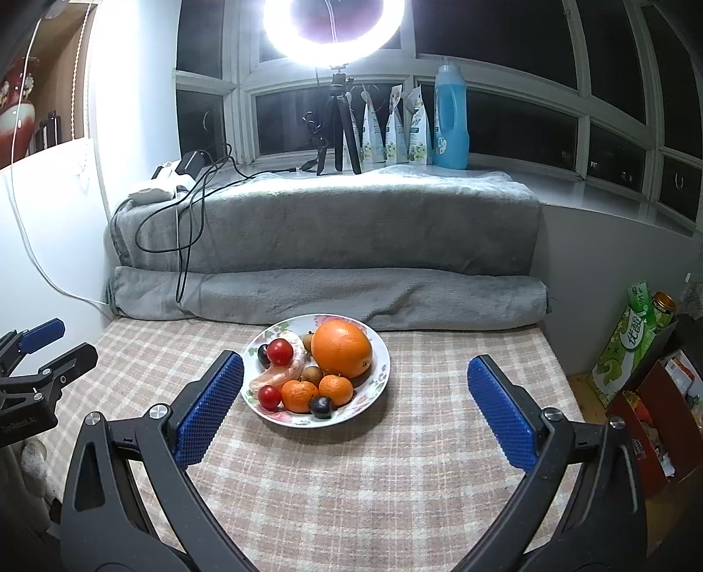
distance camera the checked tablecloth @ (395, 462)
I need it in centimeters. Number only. 22.0
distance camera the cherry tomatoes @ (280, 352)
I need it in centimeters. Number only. 29.2
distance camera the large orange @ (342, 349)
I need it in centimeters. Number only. 28.4
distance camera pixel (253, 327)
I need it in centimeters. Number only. 41.2
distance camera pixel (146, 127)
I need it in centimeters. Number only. 46.5
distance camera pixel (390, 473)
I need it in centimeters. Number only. 20.8
